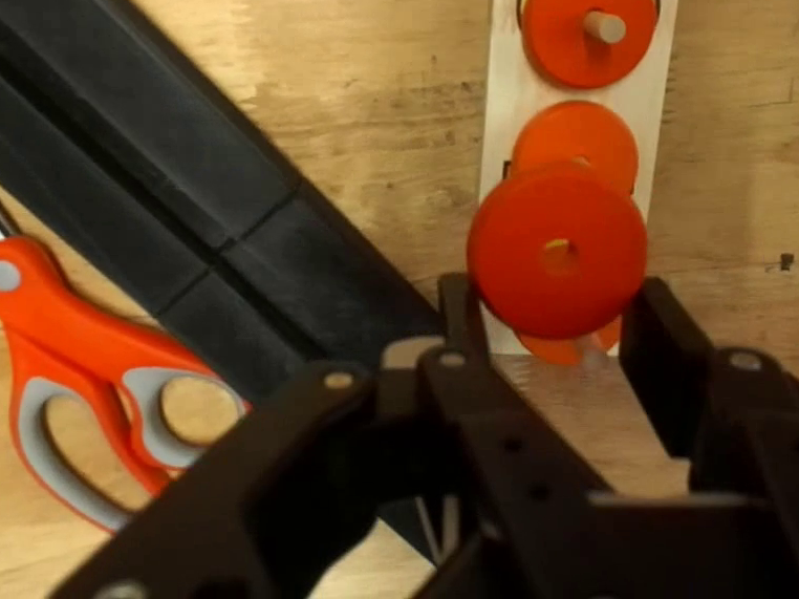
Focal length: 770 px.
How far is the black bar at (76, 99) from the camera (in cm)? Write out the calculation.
Physical span ≈ 6.6 cm
Opposite edges: (0, 184), (148, 20)
Span in the image = √((148 − 0)² + (184 − 20)²) = 221 px
Depth = focal length × physical span / span in the image = 770 × 6.6 / 221 = 23.0 cm
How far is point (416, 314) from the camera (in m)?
0.246
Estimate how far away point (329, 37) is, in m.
0.232
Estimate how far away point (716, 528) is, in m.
0.092
